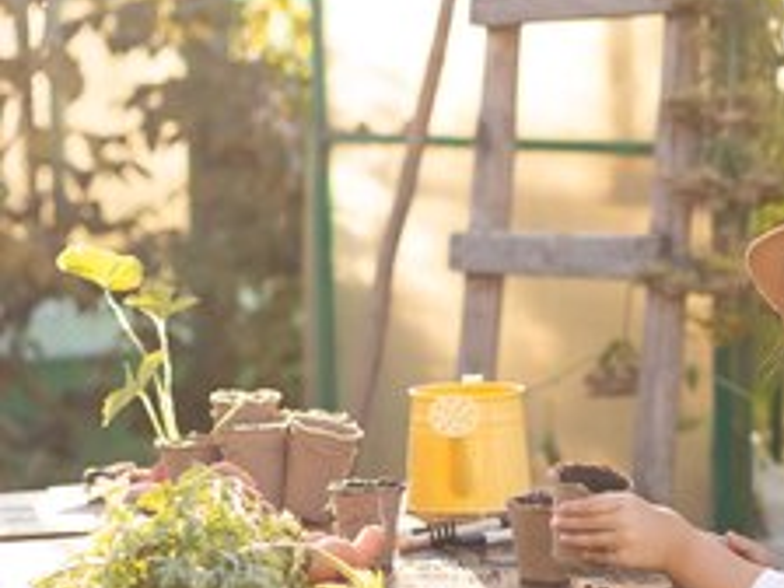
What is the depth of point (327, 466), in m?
3.43
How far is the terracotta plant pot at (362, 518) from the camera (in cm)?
325.2
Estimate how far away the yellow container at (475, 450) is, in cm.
344.1
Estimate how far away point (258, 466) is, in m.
3.38
